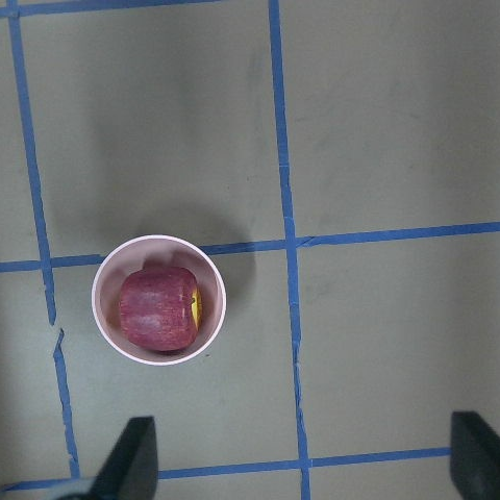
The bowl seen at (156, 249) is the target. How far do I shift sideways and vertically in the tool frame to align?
left: 11.7 cm; up: 2.8 cm
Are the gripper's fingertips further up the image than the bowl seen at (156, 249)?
no
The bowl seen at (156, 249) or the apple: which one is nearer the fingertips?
apple
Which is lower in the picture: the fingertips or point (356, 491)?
point (356, 491)
